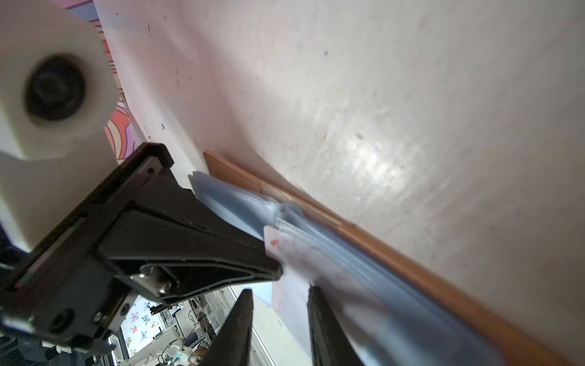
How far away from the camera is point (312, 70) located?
0.061m

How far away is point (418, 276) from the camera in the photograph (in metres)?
0.061

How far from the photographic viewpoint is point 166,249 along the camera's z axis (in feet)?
0.315

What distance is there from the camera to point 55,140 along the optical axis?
0.208 feet

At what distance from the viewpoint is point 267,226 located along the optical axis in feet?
0.334

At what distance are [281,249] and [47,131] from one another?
0.304 feet

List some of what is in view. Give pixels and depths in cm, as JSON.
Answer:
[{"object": "white credit card", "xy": [279, 250], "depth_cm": 10.3}]

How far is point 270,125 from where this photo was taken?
0.086 meters

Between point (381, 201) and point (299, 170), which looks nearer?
point (381, 201)

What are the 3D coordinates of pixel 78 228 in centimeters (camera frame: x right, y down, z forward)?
(-9.4, 1.9, 9.4)

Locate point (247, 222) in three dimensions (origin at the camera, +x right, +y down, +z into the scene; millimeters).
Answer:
(-21, 22, 121)

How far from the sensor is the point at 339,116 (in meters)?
0.060

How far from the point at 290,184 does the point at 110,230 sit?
0.087 meters

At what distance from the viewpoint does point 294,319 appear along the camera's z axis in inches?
4.88

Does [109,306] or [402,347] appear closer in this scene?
[402,347]

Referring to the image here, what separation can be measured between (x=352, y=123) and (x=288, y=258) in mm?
68

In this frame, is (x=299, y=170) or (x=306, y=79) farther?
(x=299, y=170)

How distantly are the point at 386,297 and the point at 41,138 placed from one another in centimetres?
11.7
